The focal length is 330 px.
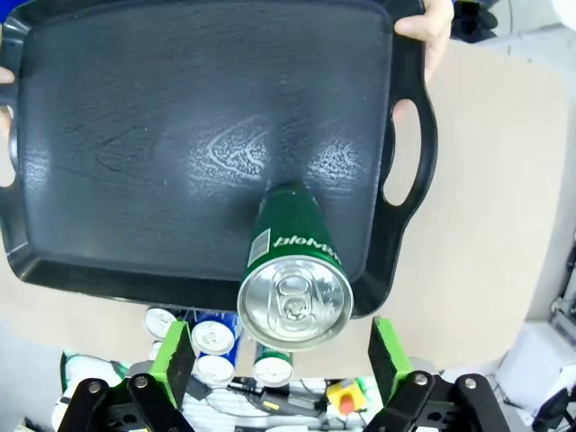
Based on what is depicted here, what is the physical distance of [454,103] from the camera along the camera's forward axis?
0.41 metres

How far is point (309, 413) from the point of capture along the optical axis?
73.6 centimetres

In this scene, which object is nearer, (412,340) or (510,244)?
(510,244)

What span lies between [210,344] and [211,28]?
13.61 inches

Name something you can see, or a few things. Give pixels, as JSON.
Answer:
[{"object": "can", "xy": [293, 280]}]

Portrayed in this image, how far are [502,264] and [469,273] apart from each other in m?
0.07

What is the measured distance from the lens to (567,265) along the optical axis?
1.51 m

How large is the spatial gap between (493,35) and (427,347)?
1.29 meters

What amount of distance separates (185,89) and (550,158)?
0.58 metres

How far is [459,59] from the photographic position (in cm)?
39.3

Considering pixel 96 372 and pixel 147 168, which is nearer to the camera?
pixel 147 168

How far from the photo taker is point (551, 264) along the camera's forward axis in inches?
59.04

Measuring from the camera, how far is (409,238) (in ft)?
1.58

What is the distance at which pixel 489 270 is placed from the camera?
19.80 inches

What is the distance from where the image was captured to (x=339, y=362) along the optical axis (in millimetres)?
560

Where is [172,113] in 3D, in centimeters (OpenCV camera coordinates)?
(-10.9, -10.3, 28.3)

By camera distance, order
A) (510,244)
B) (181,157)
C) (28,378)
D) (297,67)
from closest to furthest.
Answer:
1. (297,67)
2. (181,157)
3. (510,244)
4. (28,378)

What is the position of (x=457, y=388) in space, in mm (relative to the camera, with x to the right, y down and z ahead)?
(53, 51, 84)
